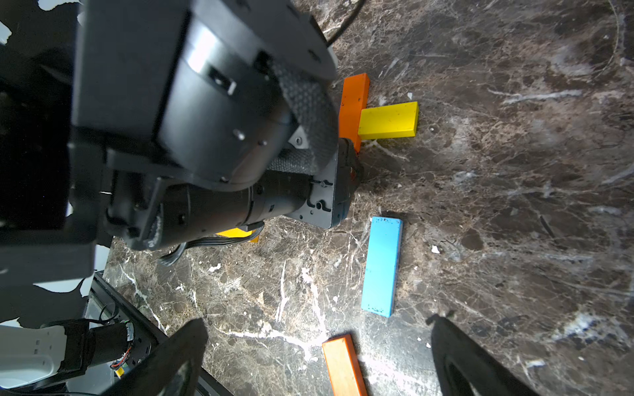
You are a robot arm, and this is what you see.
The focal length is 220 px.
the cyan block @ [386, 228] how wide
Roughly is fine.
approx. 3 cm

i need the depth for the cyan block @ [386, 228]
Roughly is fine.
approx. 22 cm

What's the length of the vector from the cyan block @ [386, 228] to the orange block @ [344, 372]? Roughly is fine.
approx. 14 cm

